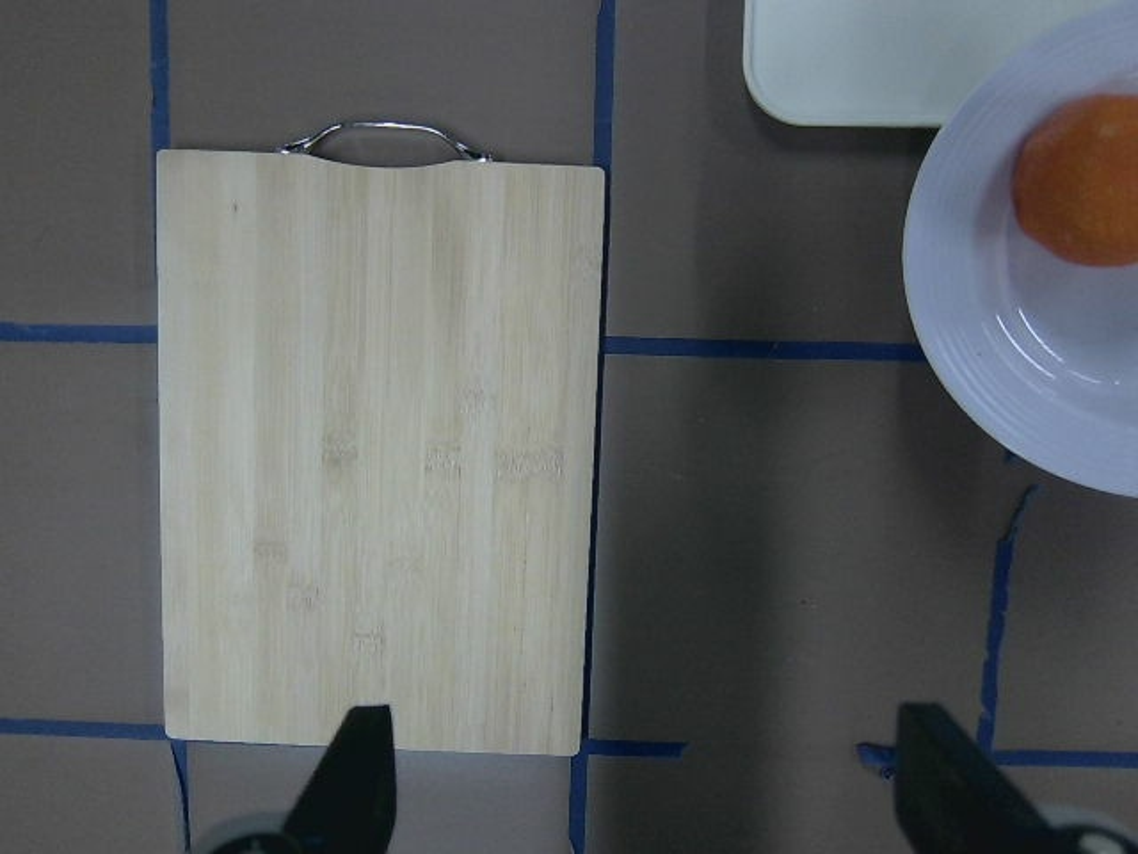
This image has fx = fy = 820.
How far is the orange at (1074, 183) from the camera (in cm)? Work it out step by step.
Actual size ≈ 7.4 cm
Endpoints: (1074, 100), (1074, 262)
Size in pixels = 262 - 100 = 162 px
Distance from the camera = focal length * actual size / size in pixels = 820 * 7.4 / 162 = 37.5 cm
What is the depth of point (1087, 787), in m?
0.490
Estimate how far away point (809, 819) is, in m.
0.492
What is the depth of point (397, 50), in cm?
43.6
